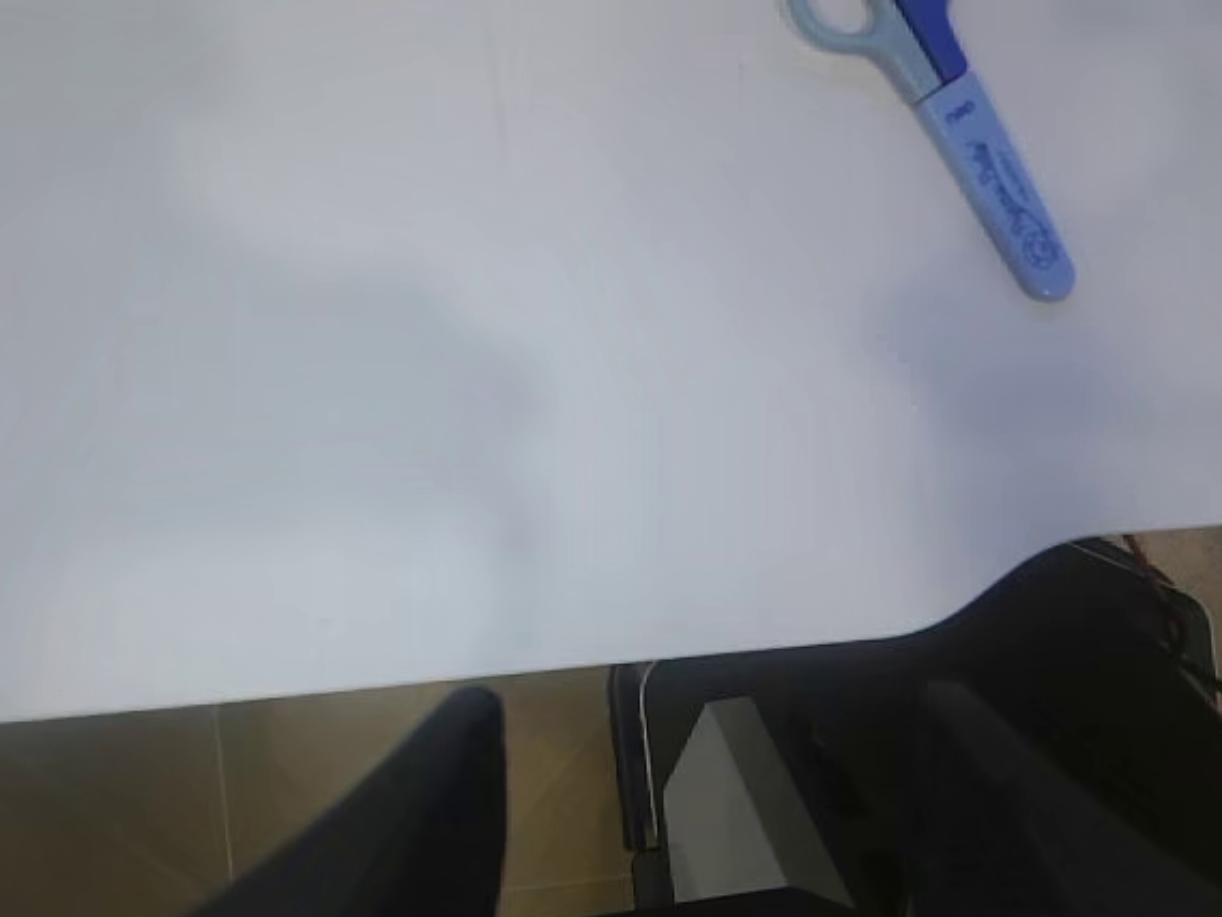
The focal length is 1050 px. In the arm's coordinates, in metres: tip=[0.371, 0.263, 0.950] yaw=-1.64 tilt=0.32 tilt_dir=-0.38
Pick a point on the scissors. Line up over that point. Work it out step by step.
Scissors: pixel (909, 41)
Where the gripper would land: (633, 551)
Gap right in the picture ≈ 0.075 m
Gap up in the picture ≈ 0.144 m
Picture right, in the arm's axes = (cos(yaw), sin(yaw)) = (cos(-1.64), sin(-1.64)) = (-0.069, -0.998)
Picture up, in the arm's axes = (-sin(yaw), cos(yaw)) = (0.998, -0.069)
Move = gap right * picture right + gap up * picture up = 0.075 * (-0.069, -0.998) + 0.144 * (0.998, -0.069) = (0.139, -0.085) m
Target = tip + move = (0.371, 0.263) + (0.139, -0.085) = (0.510, 0.178) m
Distance to move = sqrt(0.139^2 + (-0.085)^2) = 0.163 m
Lined up already (within 0.02 m)? 0.163 >= 0.02, so no
